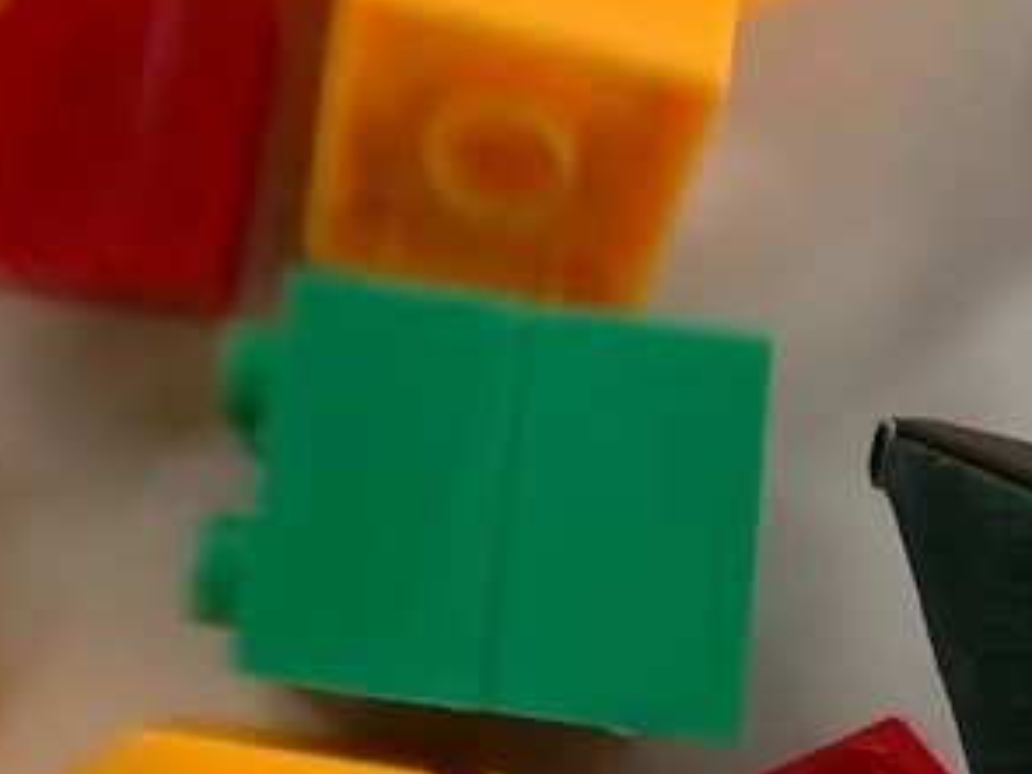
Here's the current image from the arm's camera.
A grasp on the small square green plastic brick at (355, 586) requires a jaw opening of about 18 mm.
